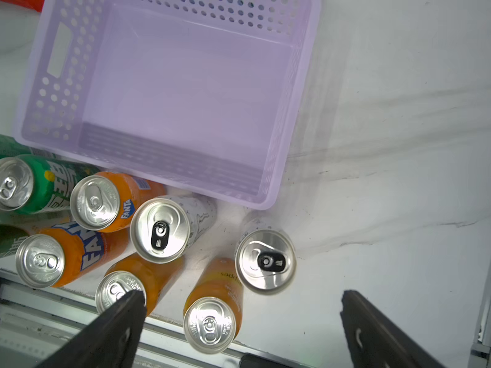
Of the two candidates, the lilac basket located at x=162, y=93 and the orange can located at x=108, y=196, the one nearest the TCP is the orange can.
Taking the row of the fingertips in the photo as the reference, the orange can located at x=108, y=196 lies above it.
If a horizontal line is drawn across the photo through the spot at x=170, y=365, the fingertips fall above it.
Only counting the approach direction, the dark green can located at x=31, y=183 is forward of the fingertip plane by 13.7cm.
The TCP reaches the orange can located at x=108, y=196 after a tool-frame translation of 14.5cm left, 2.1cm down and 12.7cm forward.
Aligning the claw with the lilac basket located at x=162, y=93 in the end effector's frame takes 13.5cm left and 6.0cm up.
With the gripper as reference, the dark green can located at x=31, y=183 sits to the left.
